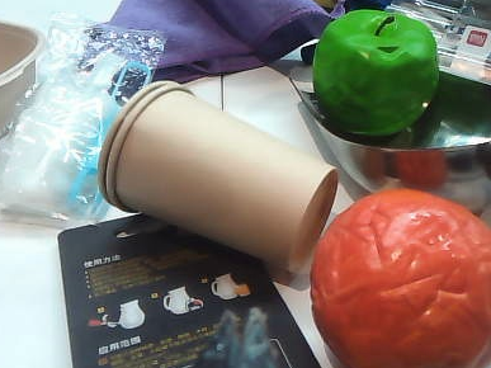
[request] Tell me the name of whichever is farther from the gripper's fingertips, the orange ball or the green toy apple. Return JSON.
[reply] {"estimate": "green toy apple"}
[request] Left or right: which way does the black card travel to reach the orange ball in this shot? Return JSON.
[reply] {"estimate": "right"}
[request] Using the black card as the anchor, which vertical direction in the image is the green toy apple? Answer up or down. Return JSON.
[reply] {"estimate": "up"}
